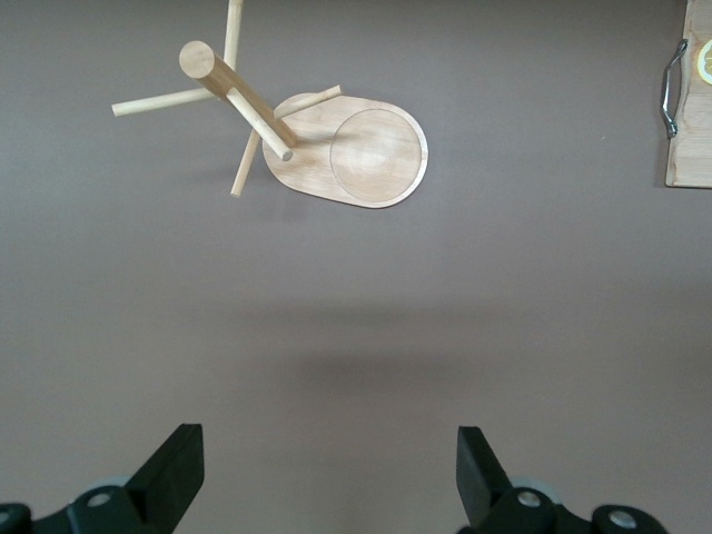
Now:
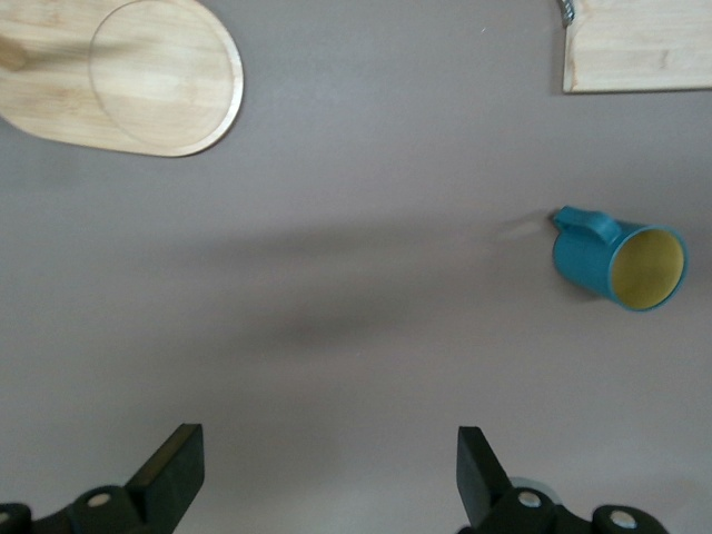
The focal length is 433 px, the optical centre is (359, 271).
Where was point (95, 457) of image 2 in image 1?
[272, 418]
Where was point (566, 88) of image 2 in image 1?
[668, 183]
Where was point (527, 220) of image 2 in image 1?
[629, 281]
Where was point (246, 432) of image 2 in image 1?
[384, 419]
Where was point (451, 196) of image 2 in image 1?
[567, 255]
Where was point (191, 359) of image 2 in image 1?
[355, 354]
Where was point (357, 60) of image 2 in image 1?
[507, 153]
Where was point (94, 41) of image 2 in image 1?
[337, 132]
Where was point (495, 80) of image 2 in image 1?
[610, 173]
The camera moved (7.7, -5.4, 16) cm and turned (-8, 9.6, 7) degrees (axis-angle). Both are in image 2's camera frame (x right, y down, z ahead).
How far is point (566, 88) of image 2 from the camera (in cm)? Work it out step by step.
Same point in image 1: (668, 183)
Lens distortion: small
Corrected for the turn = (668, 183) rotated by (8, -9.6, -7) degrees = (564, 98)
Parallax in y = 98 - 88 = 10 px
Pixels from centre = 98 - 271 = -173 px
Depth = (focal length · move down - pixels from centre · move ahead) / parallax = (433 · (-5.4) - (-173) · 16) / 10 = (-2338.2 - (-2768)) / 10 = 429.8 / 10 = 43.0 cm
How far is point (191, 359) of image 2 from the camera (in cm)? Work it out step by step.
Same point in image 1: (355, 354)
Lens distortion: small
Corrected for the turn = (355, 354) rotated by (8, -9.6, -7) degrees = (289, 298)
Parallax in x = 289 - 191 = 98 px
Pixels from centre = 289 - 359 = -70 px
Depth = (focal length · move right - pixels from centre · move ahead) / parallax = (433 · 7.7 - (-70) · 16) / 98 = (3334.1 - (-1120)) / 98 = 4454.1 / 98 = 45.5 cm
